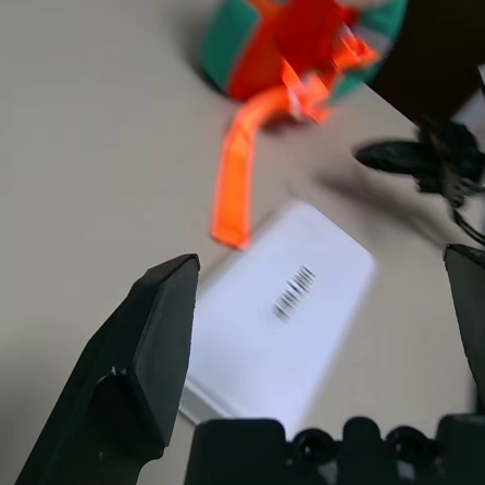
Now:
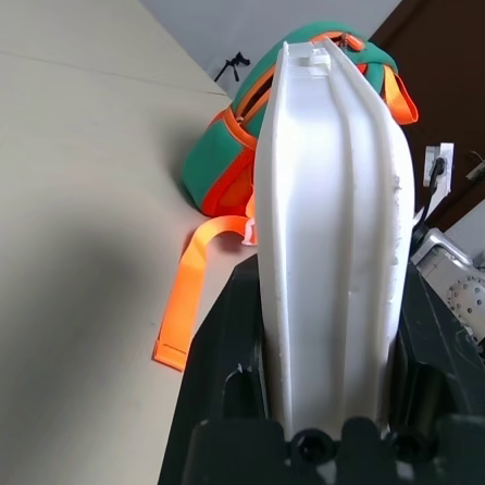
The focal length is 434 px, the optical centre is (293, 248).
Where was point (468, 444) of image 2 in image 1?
on the gripper
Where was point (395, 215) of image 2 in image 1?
moved
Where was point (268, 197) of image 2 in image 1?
moved
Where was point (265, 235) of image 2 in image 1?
moved
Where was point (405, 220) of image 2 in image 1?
moved
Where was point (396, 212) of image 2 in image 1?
moved
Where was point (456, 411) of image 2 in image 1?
on the gripper
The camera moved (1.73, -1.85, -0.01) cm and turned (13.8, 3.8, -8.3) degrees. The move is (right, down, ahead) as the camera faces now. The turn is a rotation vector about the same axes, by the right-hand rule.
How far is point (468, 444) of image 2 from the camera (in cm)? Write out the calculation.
In image 1: it moves with the camera, so can't triangulate
Depth ≈ 6.2 cm
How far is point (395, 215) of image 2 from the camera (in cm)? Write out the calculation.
In image 1: it moved, so can't triangulate
Depth ≈ 7.6 cm
